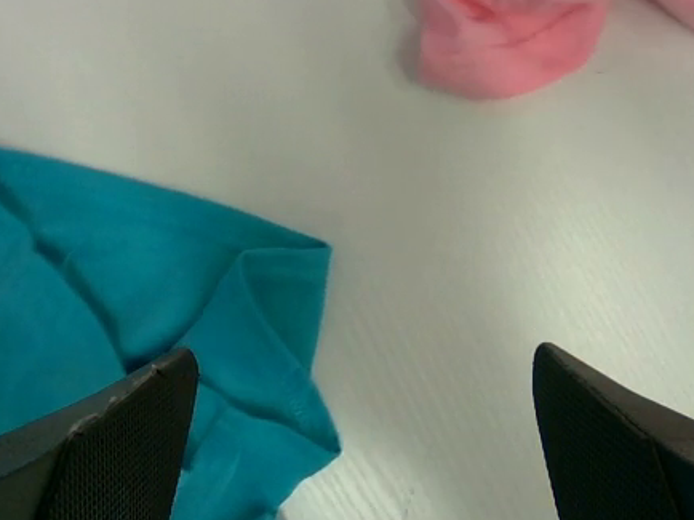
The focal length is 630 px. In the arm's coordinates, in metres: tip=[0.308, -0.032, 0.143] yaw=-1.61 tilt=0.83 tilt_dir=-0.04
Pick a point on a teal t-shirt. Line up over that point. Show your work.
Teal t-shirt: at (55, 295)
Going straight down, the gripper lands at: (360, 308)
Offset right in the image: about -0.135 m
Offset up in the image: about 0.008 m
Image right, in the arm's axes = (cos(yaw), sin(yaw)) = (cos(-1.61), sin(-1.61)) = (-0.039, -0.999)
Image up, in the arm's axes = (-sin(yaw), cos(yaw)) = (0.999, -0.039)
Move = offset right * image right + offset up * image up = -0.135 * (-0.039, -0.999) + 0.008 * (0.999, -0.039) = (0.013, 0.135) m
New position = tip + move = (0.308, -0.032) + (0.013, 0.135) = (0.321, 0.103) m
Distance to move = sqrt(0.013^2 + 0.135^2) = 0.136 m
Lined up before moving (within 0.02 m)? 0.136 >= 0.02, so no
